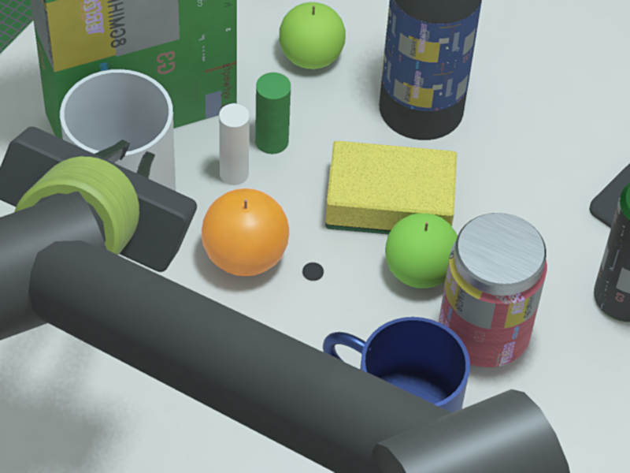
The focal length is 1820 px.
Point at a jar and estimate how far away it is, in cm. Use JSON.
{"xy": [494, 287], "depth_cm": 136.5}
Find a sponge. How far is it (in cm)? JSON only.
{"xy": [387, 185], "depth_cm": 151.5}
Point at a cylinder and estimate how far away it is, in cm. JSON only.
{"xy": [272, 113], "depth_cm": 153.2}
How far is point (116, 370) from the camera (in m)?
1.444
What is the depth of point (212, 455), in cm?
140.3
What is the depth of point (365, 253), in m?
1.520
